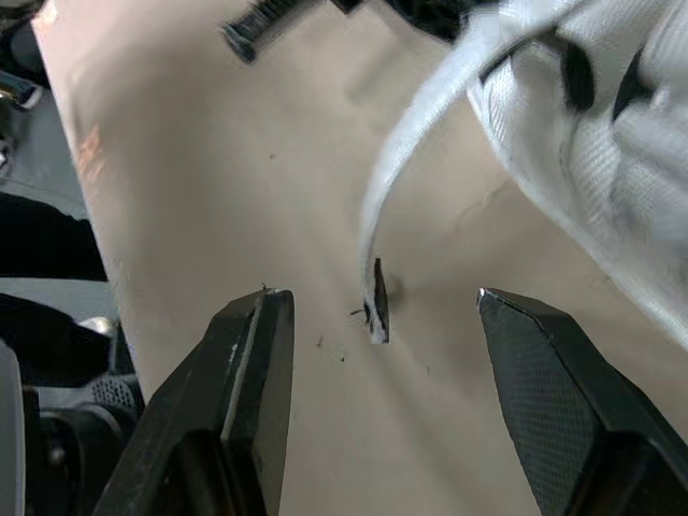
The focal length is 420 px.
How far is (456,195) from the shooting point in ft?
0.466

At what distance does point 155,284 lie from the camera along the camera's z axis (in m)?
0.187

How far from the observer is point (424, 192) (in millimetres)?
147

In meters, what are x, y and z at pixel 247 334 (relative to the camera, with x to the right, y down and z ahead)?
(-0.017, 0.013, 0.071)

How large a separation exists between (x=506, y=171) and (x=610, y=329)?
57mm

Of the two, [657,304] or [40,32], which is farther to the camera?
[40,32]

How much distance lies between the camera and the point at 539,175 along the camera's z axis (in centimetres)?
13.0

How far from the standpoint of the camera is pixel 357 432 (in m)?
0.126

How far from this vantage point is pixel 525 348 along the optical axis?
8.0 cm

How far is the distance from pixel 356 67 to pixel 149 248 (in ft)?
0.412

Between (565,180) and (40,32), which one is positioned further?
(40,32)

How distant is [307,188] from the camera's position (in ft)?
0.557

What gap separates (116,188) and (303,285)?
5.40 inches

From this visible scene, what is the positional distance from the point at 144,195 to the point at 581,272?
0.645ft

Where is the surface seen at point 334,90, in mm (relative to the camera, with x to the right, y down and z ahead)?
(-4, -73, 183)

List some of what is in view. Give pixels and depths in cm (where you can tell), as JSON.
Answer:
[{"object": "table", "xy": [214, 173], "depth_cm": 19.5}, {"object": "loose strap", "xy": [406, 131]}, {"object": "sandal", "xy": [634, 151]}]

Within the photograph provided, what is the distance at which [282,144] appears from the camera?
18.4 centimetres

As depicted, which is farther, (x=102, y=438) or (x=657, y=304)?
(x=102, y=438)
